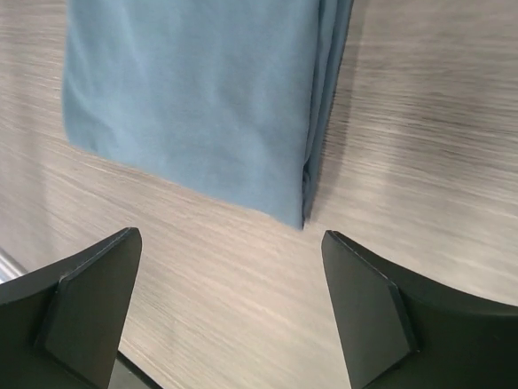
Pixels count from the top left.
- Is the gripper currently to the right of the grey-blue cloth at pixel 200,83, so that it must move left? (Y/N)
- Y
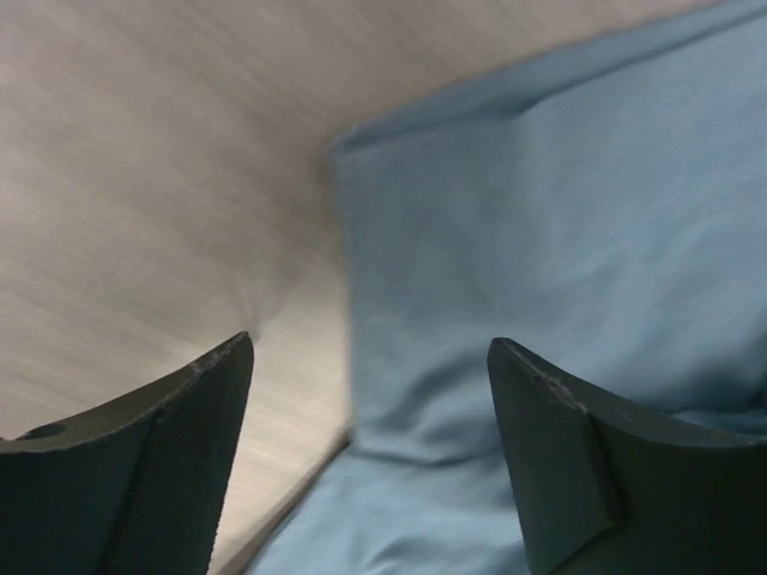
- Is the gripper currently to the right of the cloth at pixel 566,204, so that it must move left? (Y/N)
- N
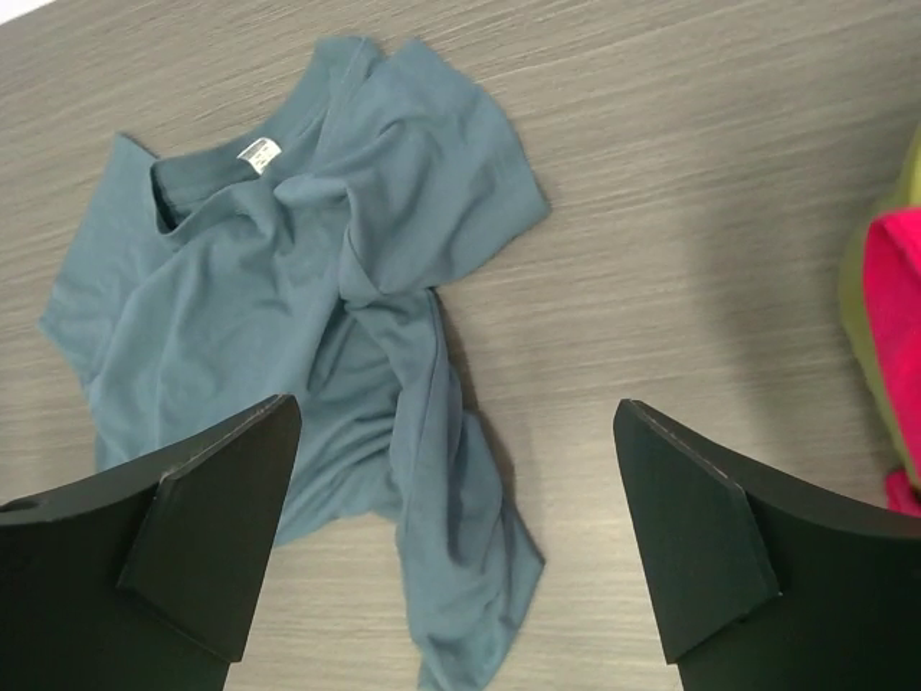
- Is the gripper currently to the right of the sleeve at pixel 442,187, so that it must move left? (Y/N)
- Y
